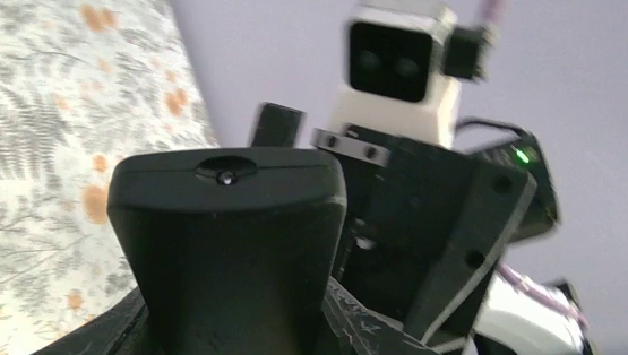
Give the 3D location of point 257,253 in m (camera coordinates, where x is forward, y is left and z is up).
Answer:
(0.084, 0.010, -0.013)

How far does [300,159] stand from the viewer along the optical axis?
3.36 inches

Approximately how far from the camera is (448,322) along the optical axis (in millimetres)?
217

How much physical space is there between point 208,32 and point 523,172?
0.77 m

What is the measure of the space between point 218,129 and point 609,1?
0.62m

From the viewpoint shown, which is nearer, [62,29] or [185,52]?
[62,29]

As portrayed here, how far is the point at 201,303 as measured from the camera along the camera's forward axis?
92 mm

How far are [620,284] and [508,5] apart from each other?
0.46 m

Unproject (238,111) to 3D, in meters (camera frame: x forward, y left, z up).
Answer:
(0.895, 0.141, 0.120)

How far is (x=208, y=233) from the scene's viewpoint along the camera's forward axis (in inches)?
3.09

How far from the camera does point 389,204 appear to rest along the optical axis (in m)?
0.23

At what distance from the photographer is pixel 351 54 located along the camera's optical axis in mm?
237

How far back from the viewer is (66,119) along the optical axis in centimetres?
52.4

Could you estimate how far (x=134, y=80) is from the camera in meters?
0.68

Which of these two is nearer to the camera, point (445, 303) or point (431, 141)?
point (445, 303)

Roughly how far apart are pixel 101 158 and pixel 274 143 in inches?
15.80

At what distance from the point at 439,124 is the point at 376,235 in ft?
0.20

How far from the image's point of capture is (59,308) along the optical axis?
434 millimetres

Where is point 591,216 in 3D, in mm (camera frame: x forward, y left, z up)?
(796, -420, -62)

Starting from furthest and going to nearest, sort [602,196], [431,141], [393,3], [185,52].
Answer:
[185,52] → [602,196] → [431,141] → [393,3]

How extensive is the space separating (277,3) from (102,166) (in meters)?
0.45

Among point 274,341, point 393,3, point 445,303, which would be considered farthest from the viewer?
point 393,3

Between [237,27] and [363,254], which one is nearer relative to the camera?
[363,254]
